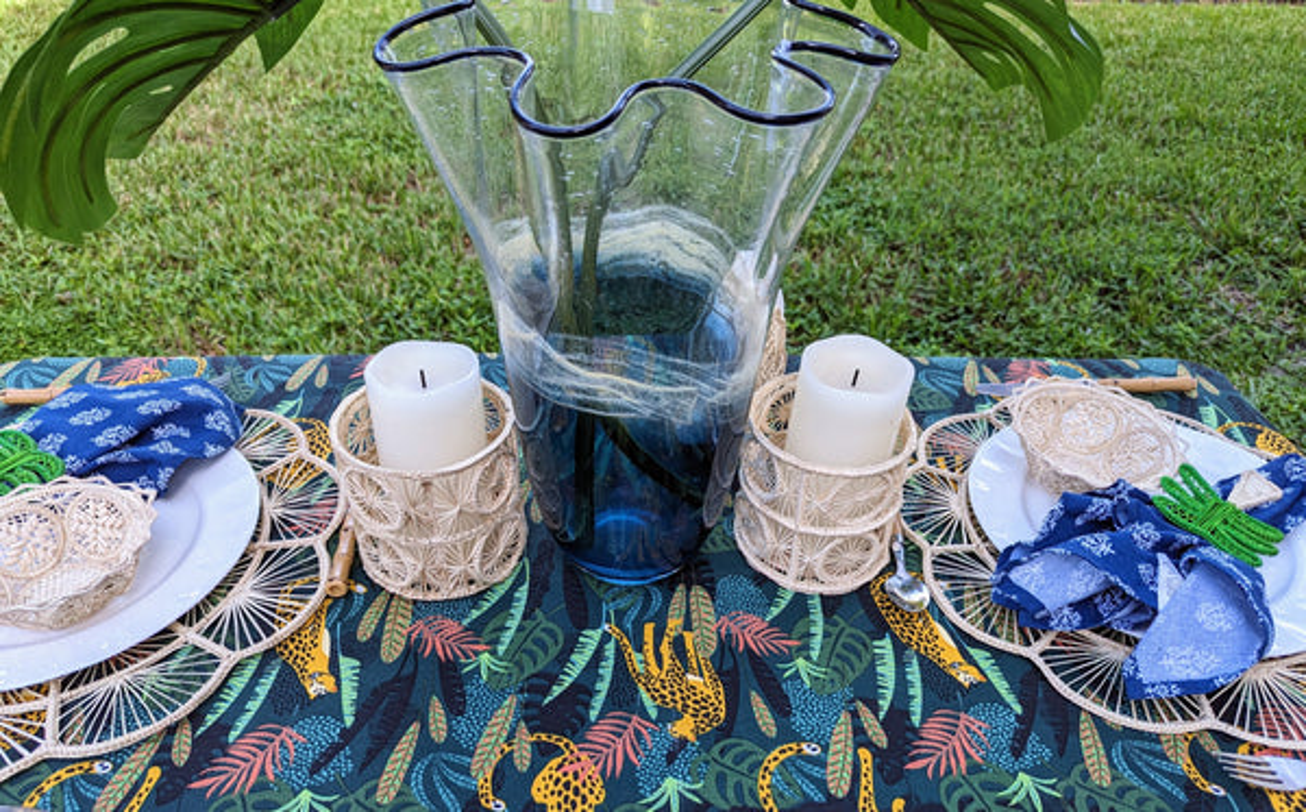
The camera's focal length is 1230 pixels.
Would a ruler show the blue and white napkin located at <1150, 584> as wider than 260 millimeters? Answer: nope
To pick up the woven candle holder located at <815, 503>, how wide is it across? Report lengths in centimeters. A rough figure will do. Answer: I'd say 13 centimeters.
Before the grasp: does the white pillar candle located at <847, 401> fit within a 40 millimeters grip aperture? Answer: nope
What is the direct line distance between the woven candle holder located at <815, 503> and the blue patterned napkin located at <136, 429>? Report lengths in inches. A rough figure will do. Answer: Best guess: 18 inches.
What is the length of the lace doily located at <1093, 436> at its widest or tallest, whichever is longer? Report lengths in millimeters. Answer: Maybe 121 millimeters.
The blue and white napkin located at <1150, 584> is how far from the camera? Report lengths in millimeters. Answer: It's about 722 millimeters away.
